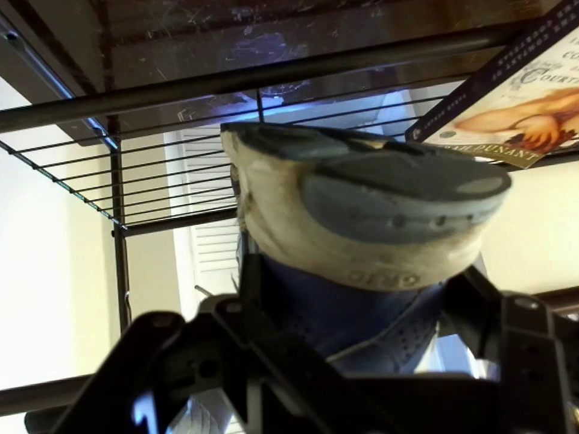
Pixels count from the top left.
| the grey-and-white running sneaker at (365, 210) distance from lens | 12cm |
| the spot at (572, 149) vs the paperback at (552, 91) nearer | the paperback at (552, 91) |
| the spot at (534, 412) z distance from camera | 7cm |
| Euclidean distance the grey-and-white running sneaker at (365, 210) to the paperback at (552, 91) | 26cm |
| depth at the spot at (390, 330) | 14cm |
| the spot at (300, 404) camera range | 8cm |
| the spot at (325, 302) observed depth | 14cm |
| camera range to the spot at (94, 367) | 116cm |
